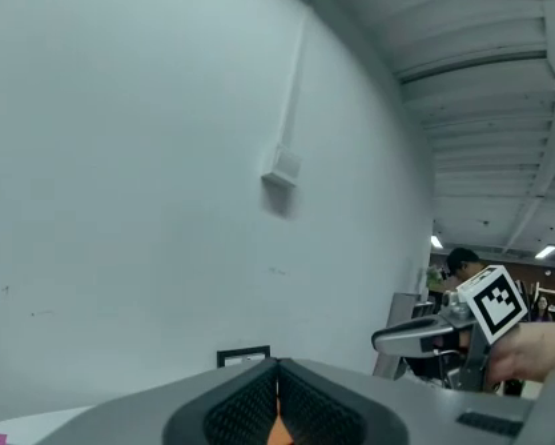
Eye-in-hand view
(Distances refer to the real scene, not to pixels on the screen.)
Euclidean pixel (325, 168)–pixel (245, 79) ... 36 cm
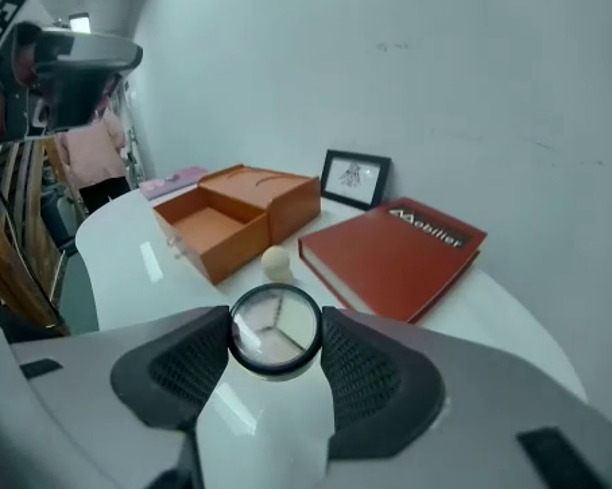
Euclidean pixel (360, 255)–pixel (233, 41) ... 76 cm
